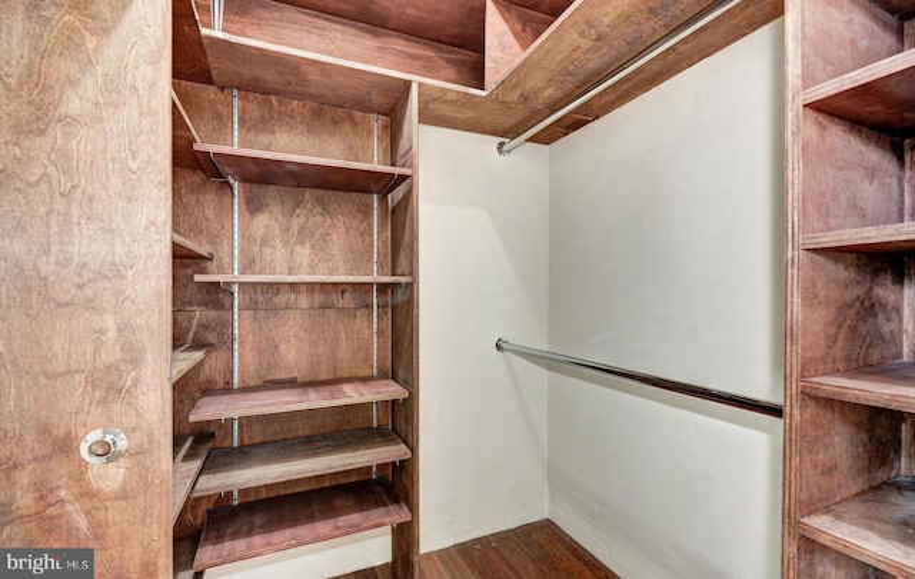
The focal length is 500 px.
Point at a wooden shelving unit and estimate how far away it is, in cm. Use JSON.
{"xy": [299, 325], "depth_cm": 193.5}
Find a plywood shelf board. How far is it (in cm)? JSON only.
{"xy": [296, 458], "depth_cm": 174.4}
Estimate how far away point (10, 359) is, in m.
1.114
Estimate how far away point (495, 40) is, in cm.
183.9
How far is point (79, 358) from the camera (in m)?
1.153
